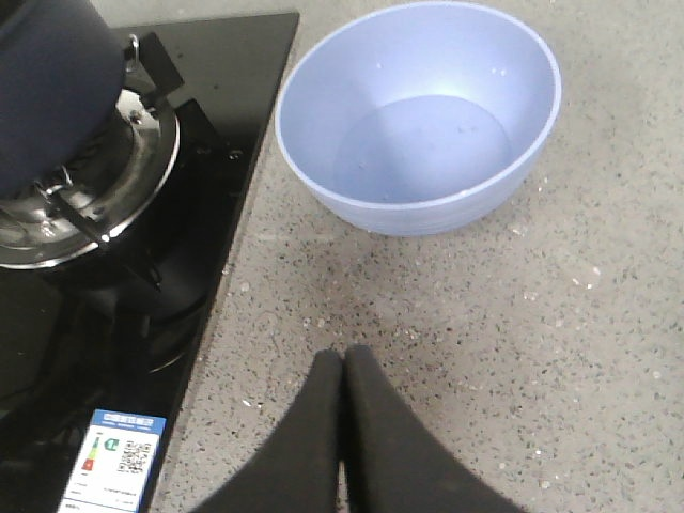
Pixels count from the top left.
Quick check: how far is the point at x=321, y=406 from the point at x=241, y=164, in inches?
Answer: Approx. 12.0 in
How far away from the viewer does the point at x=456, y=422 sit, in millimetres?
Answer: Approx. 256 mm
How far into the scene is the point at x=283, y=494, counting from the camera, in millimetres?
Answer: Approx. 64 mm
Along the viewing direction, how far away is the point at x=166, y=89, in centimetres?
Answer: Approx. 40.3 cm
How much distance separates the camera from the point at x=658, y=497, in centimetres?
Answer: Approx. 22.3 cm
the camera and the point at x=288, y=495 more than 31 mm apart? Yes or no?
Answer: Yes
